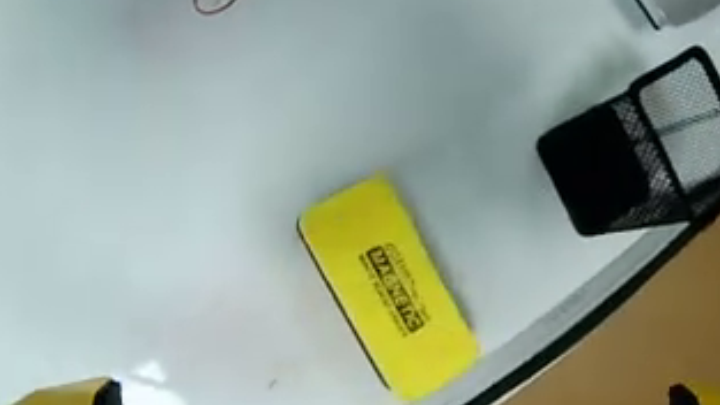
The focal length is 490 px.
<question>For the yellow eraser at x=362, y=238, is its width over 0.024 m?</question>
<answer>yes</answer>
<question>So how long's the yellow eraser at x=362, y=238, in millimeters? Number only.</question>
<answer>107</answer>
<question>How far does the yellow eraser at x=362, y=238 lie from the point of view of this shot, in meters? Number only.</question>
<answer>0.231</answer>
